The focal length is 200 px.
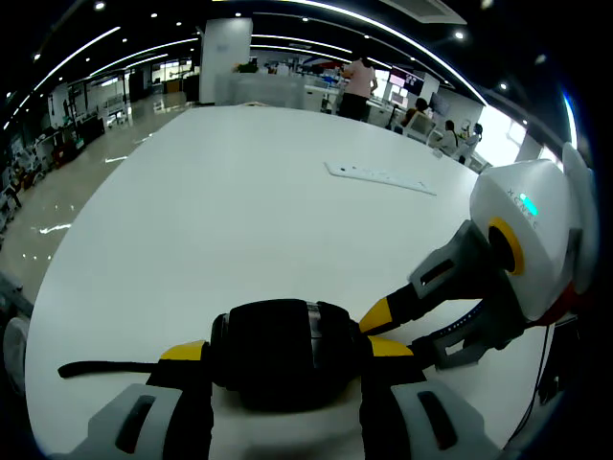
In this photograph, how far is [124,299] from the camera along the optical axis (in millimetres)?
138

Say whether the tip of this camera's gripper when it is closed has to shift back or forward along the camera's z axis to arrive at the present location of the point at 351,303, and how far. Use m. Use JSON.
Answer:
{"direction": "forward", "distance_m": 0.065}

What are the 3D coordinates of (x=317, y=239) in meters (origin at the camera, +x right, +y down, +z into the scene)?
(0.027, -0.005, 0.229)

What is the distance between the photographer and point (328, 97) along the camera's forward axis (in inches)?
100.28

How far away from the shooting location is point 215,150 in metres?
0.349

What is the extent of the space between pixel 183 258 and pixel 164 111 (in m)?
5.109

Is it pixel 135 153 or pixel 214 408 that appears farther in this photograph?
pixel 135 153

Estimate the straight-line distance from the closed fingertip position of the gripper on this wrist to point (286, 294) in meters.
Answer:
0.063

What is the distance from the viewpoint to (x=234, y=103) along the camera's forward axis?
0.725 m

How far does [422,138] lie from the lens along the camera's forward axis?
215.8 centimetres

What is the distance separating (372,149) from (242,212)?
1.515 ft

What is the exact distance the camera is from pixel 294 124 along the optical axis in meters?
0.550

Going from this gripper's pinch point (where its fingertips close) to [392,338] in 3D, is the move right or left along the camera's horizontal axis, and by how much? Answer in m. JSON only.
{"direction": "right", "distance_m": 0.089}

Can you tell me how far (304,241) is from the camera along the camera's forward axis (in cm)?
22.4

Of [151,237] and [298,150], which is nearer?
[151,237]

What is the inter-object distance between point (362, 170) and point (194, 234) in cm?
34.0

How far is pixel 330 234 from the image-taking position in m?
0.238

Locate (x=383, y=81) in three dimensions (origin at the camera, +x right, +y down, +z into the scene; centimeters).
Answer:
(168.3, -301.8, 261.3)

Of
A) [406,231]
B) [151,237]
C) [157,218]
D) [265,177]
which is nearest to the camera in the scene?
[151,237]

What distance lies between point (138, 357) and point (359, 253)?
247 millimetres

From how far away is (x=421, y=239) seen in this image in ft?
0.874

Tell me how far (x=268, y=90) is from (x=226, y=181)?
768mm

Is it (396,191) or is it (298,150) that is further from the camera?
(298,150)

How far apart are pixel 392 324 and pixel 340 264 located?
0.299ft

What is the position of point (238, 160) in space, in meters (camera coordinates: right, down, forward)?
(-0.098, -0.146, 0.329)

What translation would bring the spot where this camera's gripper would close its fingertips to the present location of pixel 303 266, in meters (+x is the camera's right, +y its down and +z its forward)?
(0.006, -0.035, 0.084)

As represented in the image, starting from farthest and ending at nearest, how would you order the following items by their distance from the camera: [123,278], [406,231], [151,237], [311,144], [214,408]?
[311,144] > [406,231] > [151,237] > [123,278] > [214,408]
